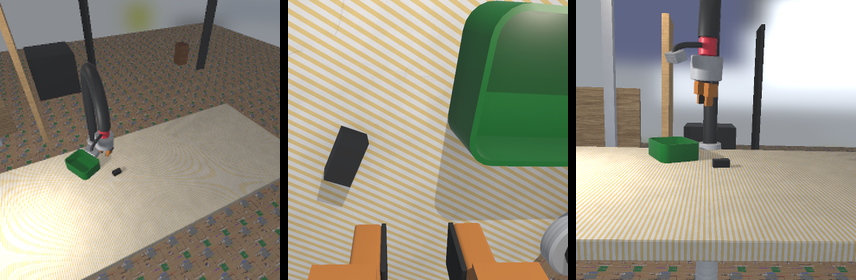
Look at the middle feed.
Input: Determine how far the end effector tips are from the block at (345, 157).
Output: 15.7 cm
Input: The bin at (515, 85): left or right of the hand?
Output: right
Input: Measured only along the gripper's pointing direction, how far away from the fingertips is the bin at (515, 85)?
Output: 18.4 cm
